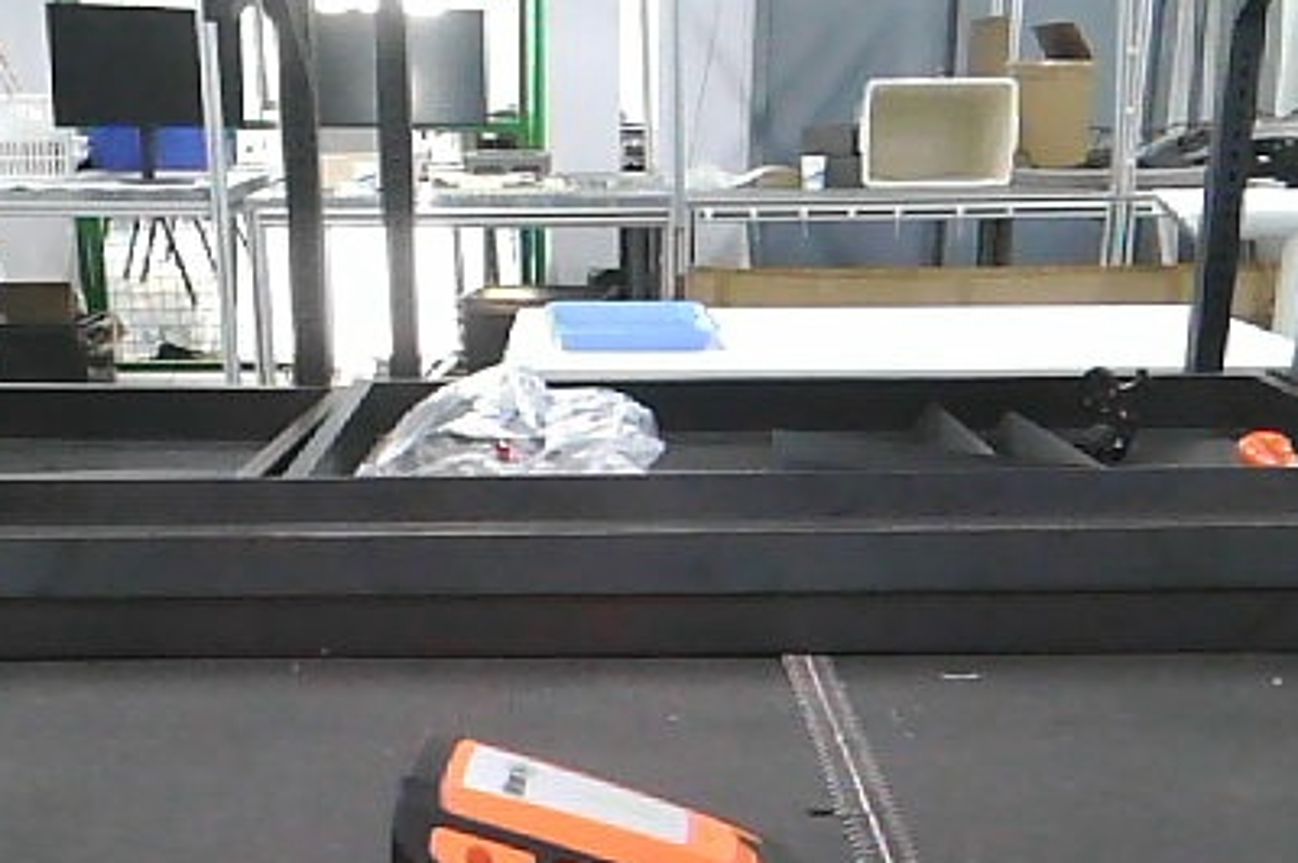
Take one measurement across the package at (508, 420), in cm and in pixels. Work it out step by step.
Actual size: about 27.3 cm
Opposite edges: (404, 420), (653, 420)
Apparent size = 653 - 404 = 249 px
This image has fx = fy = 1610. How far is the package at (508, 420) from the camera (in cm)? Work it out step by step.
Distance = focal length * actual size / apparent size = 1610 * 27.3 / 249 = 176.5 cm
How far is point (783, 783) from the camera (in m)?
0.797
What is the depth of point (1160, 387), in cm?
189.6
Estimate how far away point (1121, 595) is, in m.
0.958
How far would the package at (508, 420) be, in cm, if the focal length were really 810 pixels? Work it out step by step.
Distance = focal length * actual size / apparent size = 810 * 27.3 / 249 = 88.8 cm
